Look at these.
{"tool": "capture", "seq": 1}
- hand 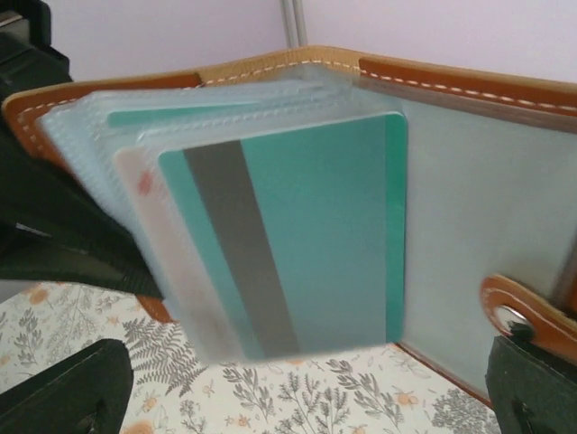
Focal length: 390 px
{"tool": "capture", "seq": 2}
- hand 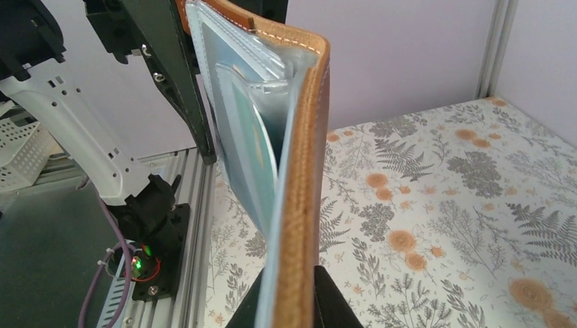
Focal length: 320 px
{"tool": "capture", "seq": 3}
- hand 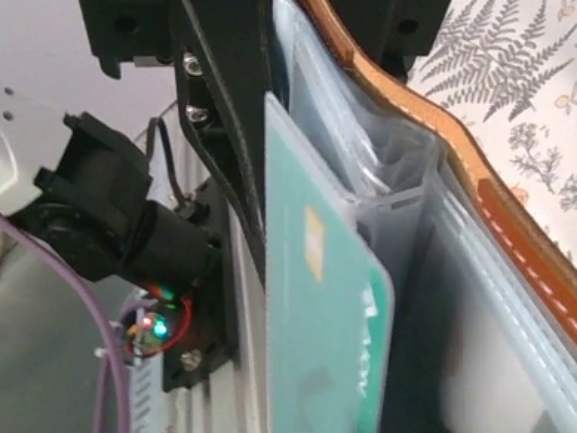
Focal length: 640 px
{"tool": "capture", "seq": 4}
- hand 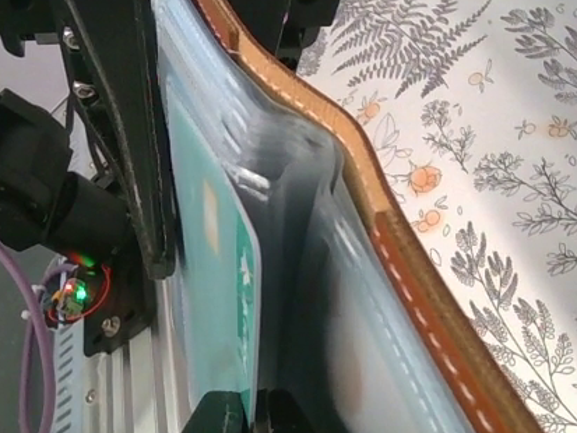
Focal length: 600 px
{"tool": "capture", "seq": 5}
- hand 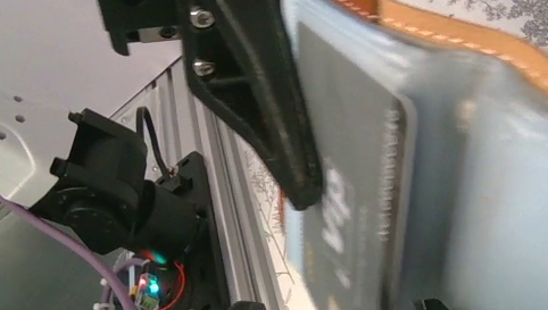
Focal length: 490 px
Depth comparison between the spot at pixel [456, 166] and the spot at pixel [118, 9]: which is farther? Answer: The spot at pixel [118, 9].
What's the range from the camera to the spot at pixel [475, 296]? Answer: 81 mm.
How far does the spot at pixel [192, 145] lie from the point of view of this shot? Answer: 568 mm.
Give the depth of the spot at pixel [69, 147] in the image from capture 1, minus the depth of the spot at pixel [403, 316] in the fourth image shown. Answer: 35 mm.
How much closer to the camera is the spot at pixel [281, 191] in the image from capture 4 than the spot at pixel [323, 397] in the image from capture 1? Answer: 354 mm.
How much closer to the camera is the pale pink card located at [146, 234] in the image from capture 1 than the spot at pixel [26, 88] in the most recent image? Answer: 583 mm.
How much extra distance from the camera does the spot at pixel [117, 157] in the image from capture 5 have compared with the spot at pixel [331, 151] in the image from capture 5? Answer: 284 mm.
